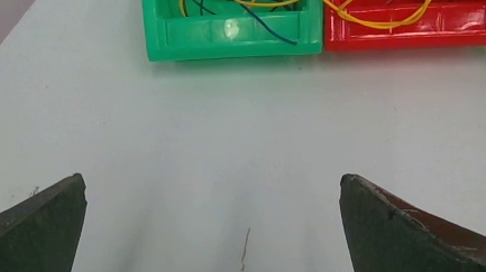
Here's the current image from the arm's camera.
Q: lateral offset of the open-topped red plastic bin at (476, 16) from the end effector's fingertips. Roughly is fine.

17 centimeters to the right

